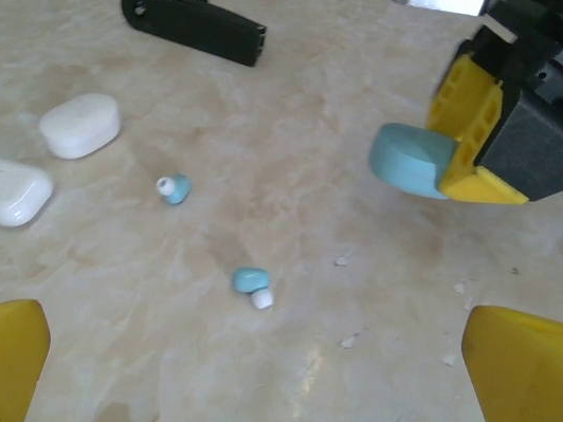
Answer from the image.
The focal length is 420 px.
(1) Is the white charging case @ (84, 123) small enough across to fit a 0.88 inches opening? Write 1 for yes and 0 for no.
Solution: 0
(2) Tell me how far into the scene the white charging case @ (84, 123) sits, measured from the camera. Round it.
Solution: I'd estimate 12 inches.
